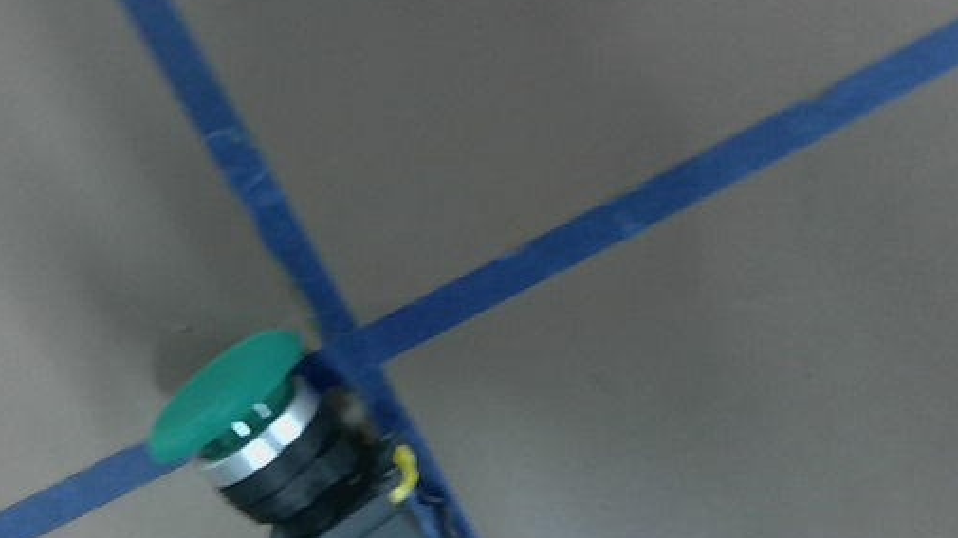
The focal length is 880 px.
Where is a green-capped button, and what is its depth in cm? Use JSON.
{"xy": [243, 389], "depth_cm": 17.2}
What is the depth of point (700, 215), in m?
0.204
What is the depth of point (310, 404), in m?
0.182
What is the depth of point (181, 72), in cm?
19.2
